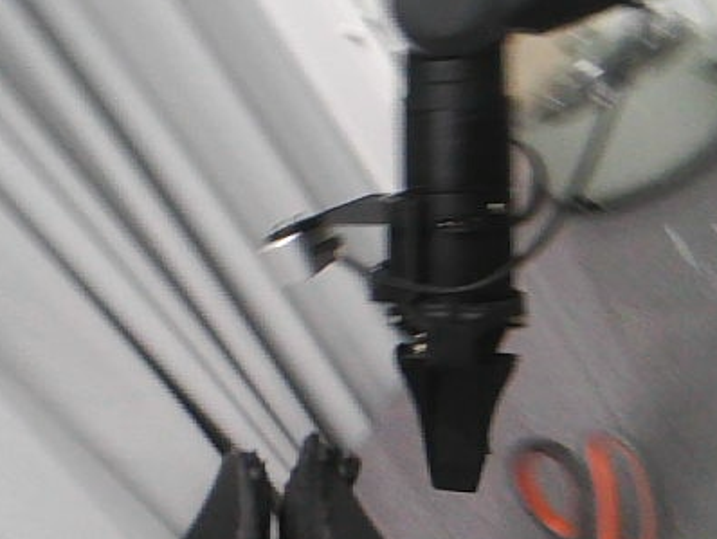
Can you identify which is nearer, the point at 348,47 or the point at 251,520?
the point at 251,520

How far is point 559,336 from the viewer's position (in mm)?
947

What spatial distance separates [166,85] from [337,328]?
33.5 centimetres

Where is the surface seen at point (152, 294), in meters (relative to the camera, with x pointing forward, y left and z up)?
(0.834, 0.197, -0.024)

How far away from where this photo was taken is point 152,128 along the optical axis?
0.858m

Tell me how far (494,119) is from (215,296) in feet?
1.771

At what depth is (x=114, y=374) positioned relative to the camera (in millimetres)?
803

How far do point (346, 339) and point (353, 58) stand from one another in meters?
0.350

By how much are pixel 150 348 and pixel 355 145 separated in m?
0.400

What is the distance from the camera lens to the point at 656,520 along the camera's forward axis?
652 millimetres

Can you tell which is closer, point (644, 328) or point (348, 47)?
point (644, 328)

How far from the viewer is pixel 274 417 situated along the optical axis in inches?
36.98

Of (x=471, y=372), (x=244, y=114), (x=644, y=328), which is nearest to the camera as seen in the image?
(x=471, y=372)

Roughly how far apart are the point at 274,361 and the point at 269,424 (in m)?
0.074

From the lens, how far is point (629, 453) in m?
0.728

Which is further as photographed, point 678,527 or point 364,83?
point 364,83

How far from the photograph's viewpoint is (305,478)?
0.103 m

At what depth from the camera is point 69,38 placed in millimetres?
814

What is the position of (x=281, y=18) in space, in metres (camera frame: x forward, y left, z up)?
(1.035, 0.090, 0.293)

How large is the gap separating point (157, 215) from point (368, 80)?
1.256ft

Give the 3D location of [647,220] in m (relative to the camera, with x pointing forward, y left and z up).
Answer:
(1.085, -0.337, 0.057)

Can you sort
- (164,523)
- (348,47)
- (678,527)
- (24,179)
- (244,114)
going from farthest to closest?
(348,47) → (244,114) → (164,523) → (24,179) → (678,527)

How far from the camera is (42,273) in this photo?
757 mm
